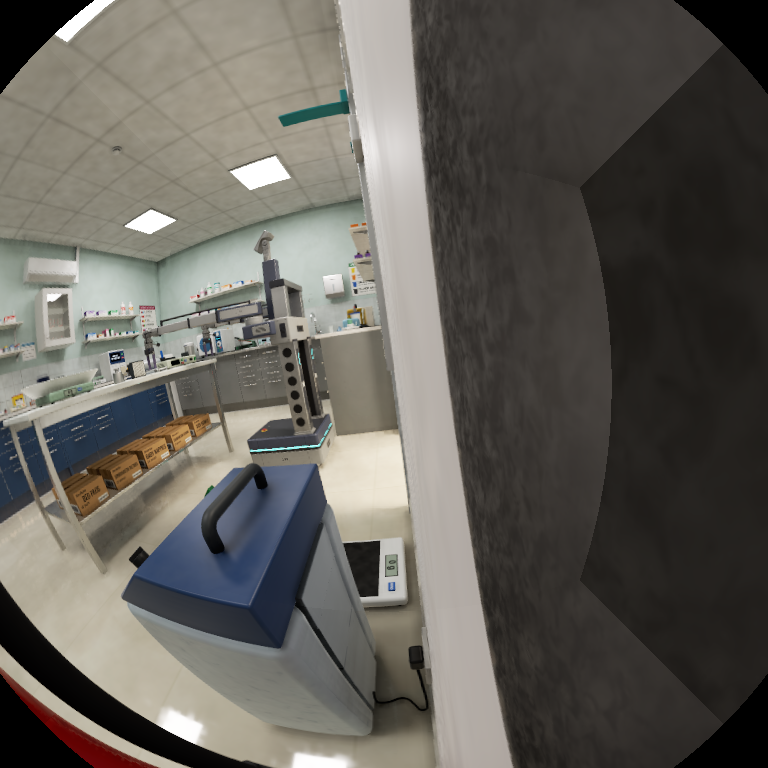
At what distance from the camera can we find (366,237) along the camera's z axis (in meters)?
2.57

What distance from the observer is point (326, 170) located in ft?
9.39

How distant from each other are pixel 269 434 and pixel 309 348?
719 mm

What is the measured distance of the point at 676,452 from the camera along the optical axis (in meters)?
0.08

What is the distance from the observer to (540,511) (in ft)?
0.76

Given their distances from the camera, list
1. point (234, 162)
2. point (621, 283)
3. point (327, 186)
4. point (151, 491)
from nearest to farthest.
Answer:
point (621, 283)
point (151, 491)
point (234, 162)
point (327, 186)

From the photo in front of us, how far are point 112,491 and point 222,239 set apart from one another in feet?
14.53

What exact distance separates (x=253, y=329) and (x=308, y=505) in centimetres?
157.4

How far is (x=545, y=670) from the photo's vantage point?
0.16 meters

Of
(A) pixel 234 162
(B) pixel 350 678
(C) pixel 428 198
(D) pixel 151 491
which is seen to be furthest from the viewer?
(A) pixel 234 162

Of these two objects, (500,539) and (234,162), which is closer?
(500,539)

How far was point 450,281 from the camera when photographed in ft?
1.60

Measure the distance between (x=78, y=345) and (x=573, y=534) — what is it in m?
4.93

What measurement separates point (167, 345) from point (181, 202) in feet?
9.34

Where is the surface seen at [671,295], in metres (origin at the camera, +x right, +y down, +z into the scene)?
(0.123, -0.038, 0.076)

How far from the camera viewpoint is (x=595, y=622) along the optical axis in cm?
11.7

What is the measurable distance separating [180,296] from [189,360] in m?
3.36

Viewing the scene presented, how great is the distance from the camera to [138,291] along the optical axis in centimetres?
362.0

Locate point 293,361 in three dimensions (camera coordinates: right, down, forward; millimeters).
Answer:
(-593, -147, 1833)

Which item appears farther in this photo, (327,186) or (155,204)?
(327,186)

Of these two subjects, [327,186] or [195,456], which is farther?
[327,186]

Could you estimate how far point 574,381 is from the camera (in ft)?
0.56

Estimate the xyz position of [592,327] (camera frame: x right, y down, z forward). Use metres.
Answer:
(0.126, -0.034, 0.141)
